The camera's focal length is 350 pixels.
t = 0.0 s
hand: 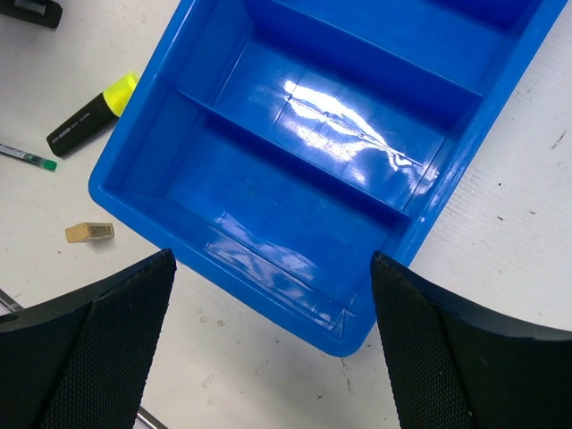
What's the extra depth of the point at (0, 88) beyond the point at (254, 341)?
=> 5.3 cm
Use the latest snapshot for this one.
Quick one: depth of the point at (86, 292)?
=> 9.6 cm
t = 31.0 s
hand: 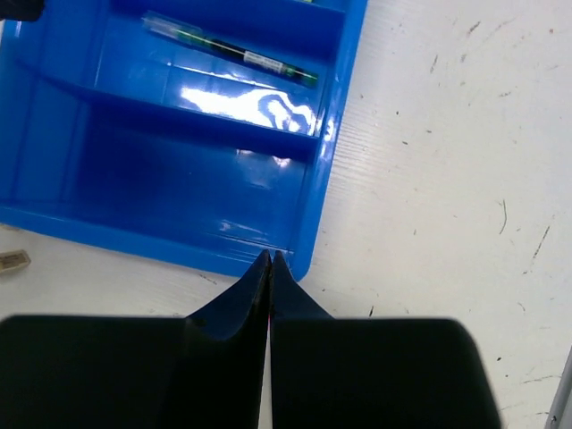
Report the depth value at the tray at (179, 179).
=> 28.2 cm
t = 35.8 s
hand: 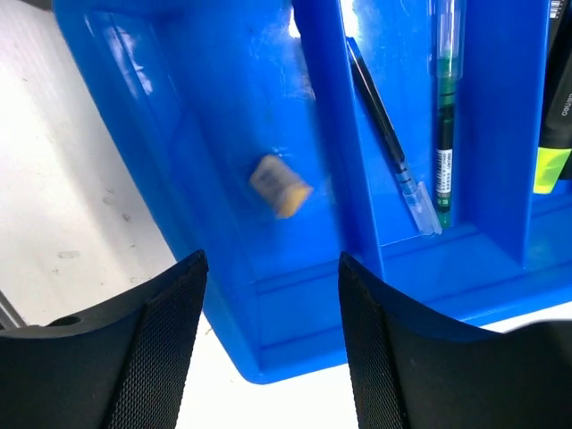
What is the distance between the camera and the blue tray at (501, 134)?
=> 19.8 cm
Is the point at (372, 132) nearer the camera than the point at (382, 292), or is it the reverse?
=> the point at (382, 292)
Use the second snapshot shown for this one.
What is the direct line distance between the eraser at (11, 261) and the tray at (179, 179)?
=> 14.2 cm
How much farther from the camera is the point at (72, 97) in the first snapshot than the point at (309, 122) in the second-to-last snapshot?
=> 4.6 cm
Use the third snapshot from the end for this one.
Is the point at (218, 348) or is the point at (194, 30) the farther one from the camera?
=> the point at (218, 348)
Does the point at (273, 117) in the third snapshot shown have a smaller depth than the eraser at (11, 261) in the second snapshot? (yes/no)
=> yes
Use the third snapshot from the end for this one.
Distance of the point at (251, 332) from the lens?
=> 29.2 cm
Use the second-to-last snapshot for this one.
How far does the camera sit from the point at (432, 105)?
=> 28.6 cm
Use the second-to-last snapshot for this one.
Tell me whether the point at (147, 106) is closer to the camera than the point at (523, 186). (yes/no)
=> yes
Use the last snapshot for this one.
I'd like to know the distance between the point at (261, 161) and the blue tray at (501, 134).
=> 14.0 cm
